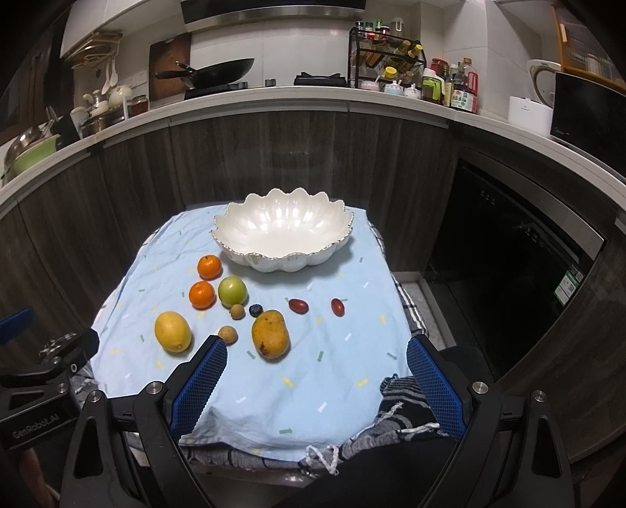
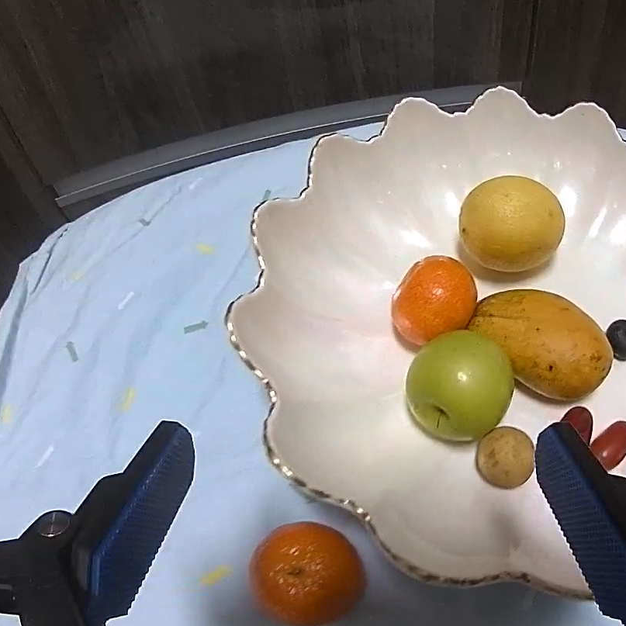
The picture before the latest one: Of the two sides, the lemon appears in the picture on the left.
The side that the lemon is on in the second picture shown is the right.
